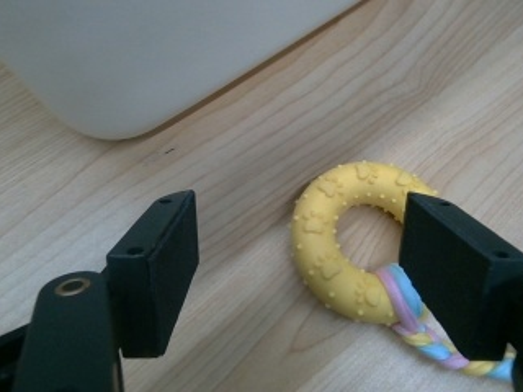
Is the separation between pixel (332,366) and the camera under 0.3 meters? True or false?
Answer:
True.
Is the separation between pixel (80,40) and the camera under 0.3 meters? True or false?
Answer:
True.
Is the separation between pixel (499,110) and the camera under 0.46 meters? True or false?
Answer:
True.
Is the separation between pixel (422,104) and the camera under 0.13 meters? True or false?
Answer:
False.
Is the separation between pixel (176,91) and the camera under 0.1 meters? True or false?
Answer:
False.
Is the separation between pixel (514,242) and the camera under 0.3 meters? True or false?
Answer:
True.
